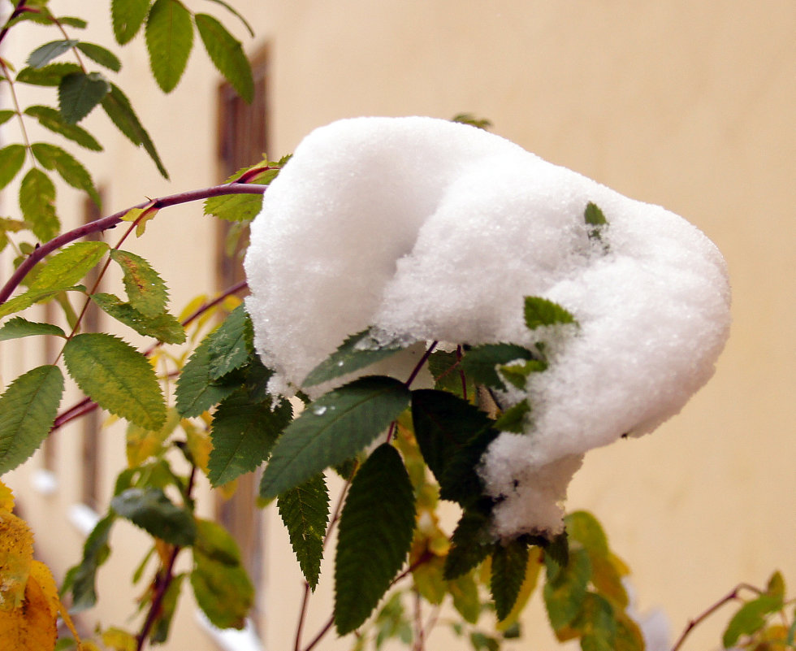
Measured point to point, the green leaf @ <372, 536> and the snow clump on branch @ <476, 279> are 6cm apart.
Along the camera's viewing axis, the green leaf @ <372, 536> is 20cm out.
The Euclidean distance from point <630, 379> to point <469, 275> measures 5cm.
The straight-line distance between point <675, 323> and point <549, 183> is 5cm.
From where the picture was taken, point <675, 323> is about 20cm away.
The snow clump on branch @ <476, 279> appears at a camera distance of 22cm.
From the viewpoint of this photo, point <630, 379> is 20cm away.
